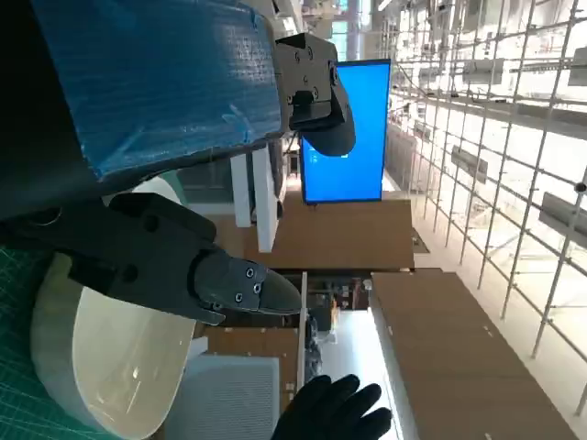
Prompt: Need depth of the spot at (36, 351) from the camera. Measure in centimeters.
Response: 24.9 centimeters.

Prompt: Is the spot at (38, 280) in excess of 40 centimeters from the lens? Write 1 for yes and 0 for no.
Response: 0

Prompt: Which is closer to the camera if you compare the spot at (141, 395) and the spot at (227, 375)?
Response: The spot at (141, 395).

